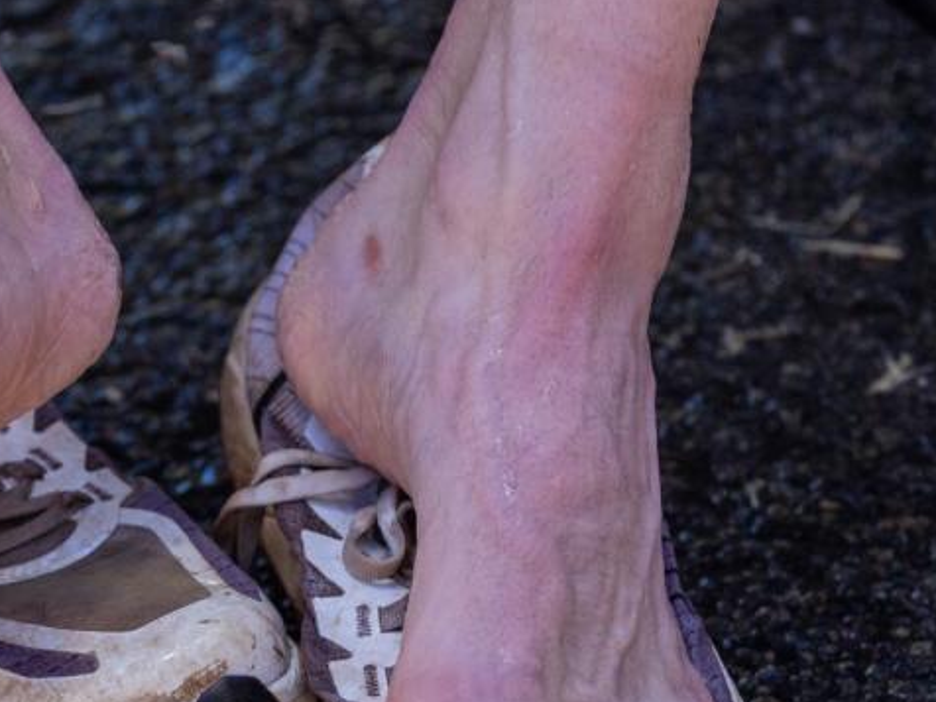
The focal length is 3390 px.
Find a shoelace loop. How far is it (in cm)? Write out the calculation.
Location: (321, 482)
Edge pixels: (234, 492), (409, 531)
Size in pixels = sqrt((409 - 234)^2 + (531 - 492)^2) = 179 px
Actual size ≈ 5.1 cm
Depth = focal length * actual size / size in pixels = 3390 * 5.1 / 179 = 96.6 cm
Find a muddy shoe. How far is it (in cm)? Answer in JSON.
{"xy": [352, 669], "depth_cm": 90.7}
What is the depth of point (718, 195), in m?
1.24
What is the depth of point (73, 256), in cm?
94.6
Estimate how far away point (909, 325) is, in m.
1.16
